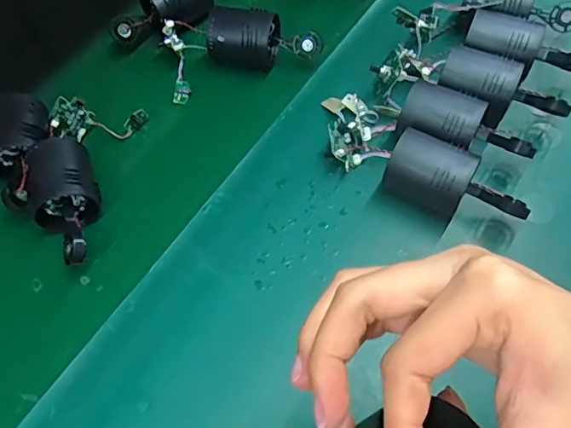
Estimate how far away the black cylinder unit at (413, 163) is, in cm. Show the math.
Opposite edges: (321, 105), (530, 212)
Real span ≈ 20.5 cm
Span in the image = sqrt((530 - 321)^2 + (212 - 105)^2) = 235 px
Focal length ≈ 510 px
Depth = focal length * real span / span in the image = 510 * 20.5 / 235 = 44.5 cm
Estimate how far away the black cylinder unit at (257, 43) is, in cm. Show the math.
Opposite edges: (206, 28), (320, 51)
Real span ≈ 12.1 cm
Span in the image = sqrt((320 - 206)^2 + (51 - 28)^2) = 116 px
Depth = focal length * real span / span in the image = 510 * 12.1 / 116 = 53.2 cm
